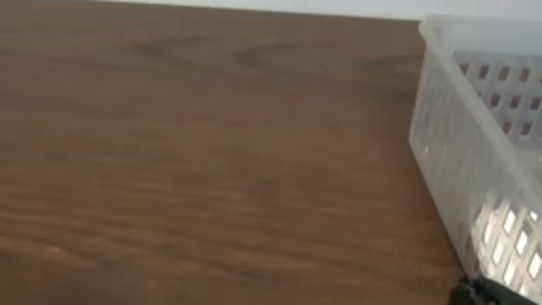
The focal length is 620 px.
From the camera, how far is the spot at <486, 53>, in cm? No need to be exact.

around 42cm

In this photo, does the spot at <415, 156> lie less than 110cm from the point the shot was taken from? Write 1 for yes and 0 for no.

1

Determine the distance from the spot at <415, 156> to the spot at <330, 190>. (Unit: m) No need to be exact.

around 0.08m

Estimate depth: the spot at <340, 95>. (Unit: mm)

around 496mm

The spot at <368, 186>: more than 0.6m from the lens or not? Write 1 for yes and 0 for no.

0

